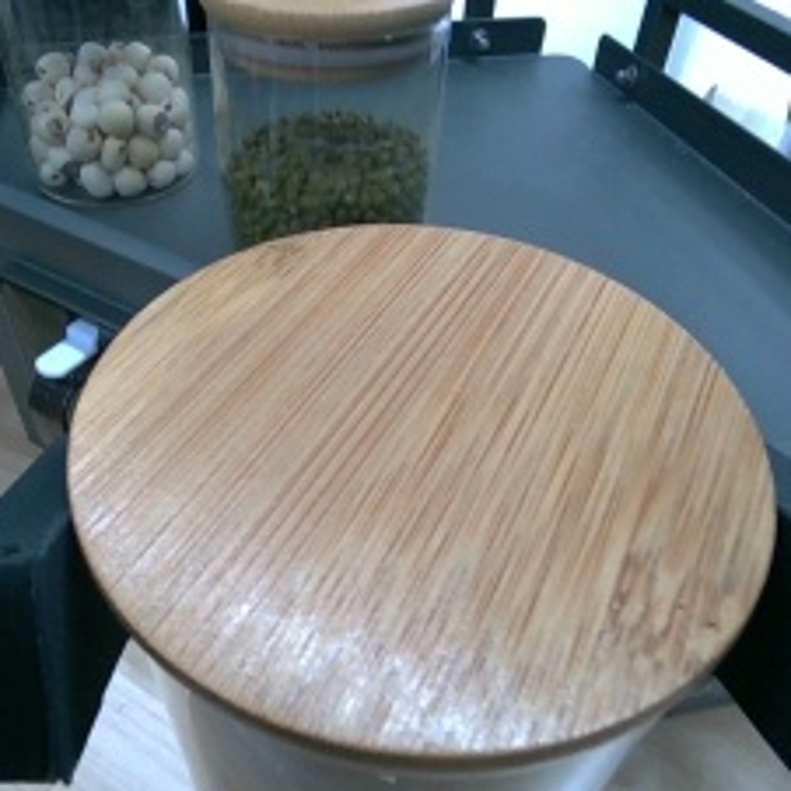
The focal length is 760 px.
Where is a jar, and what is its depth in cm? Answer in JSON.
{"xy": [330, 68], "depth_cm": 17.8}
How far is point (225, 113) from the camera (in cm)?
19.9
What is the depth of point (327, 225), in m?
0.209
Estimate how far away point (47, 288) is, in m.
0.244
